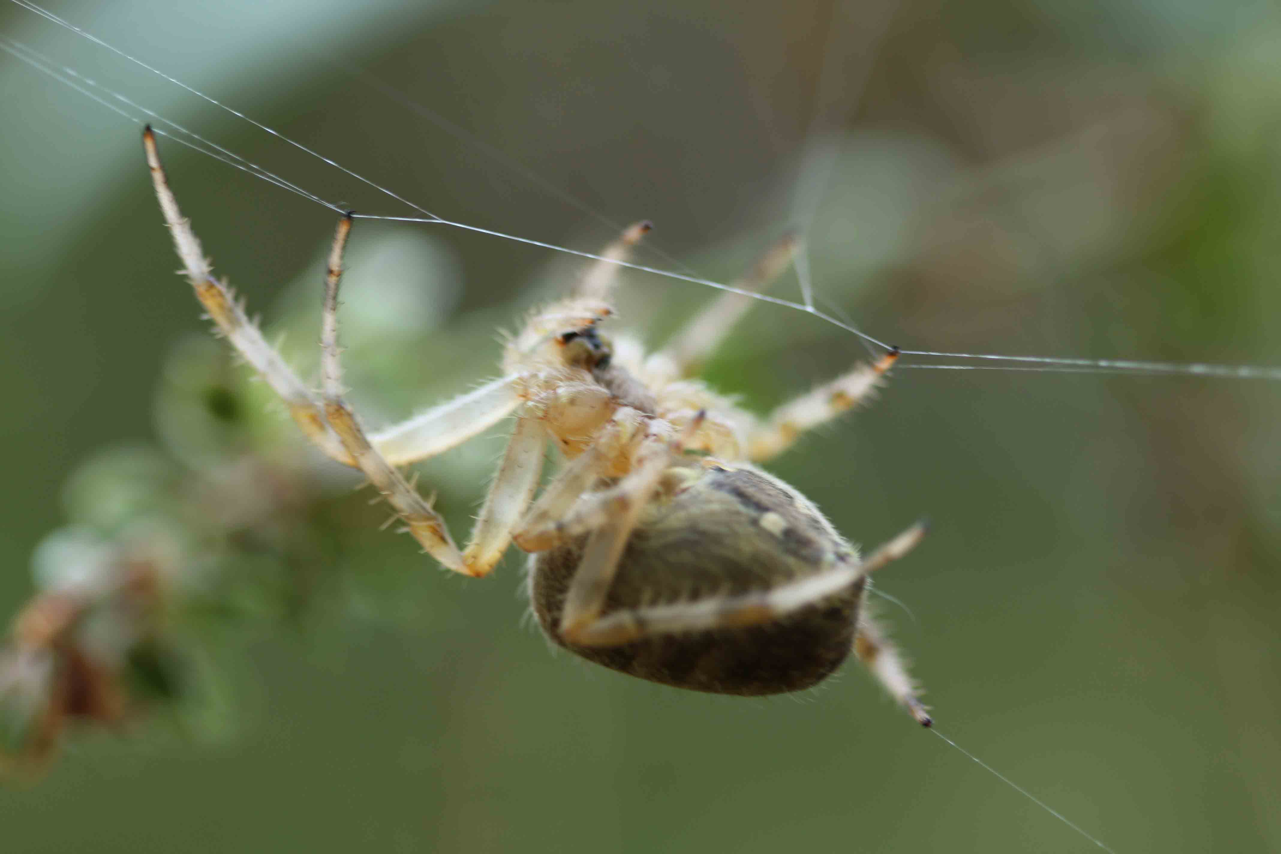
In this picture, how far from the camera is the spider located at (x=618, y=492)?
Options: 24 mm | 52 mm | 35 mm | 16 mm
35 mm
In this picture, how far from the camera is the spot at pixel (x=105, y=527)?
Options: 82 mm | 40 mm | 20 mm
40 mm
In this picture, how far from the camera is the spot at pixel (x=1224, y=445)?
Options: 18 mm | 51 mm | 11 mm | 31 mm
51 mm
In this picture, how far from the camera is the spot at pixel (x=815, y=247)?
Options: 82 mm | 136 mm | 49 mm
49 mm
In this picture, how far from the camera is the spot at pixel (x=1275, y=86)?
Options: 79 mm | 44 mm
44 mm
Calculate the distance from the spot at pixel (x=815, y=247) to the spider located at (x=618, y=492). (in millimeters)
18 mm.
